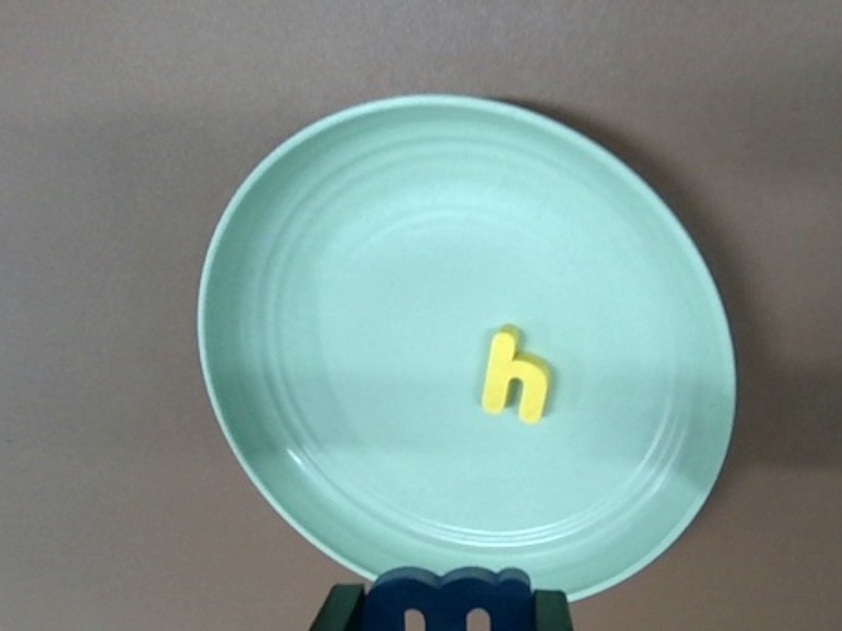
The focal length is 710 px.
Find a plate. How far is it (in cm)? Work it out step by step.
Position in the image: (435, 263)
Endpoints: (199, 315), (732, 368)
Apparent size = √((732 - 199)² + (368 - 315)²) = 536 px
Physical size ≈ 19.5 cm
Depth = focal length · physical size / apparent size = 710 · 19.5 / 536 = 25.8 cm
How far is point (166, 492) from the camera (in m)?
0.351
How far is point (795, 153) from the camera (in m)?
0.223
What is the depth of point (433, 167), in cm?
24.8
